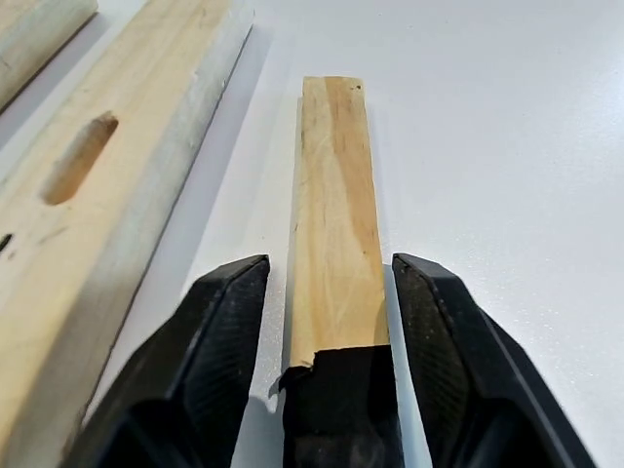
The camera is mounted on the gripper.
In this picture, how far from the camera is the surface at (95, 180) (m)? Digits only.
0.095
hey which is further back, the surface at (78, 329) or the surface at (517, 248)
surface at (517, 248)
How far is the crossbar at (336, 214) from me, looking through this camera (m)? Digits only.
0.102
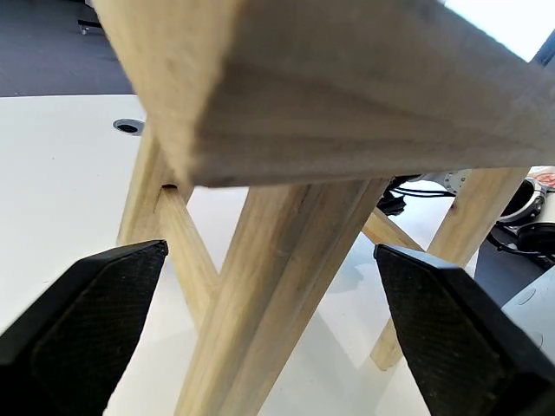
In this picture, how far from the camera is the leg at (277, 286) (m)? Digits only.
0.077
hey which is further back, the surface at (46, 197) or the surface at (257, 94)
surface at (46, 197)
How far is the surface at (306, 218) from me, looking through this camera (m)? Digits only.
0.068
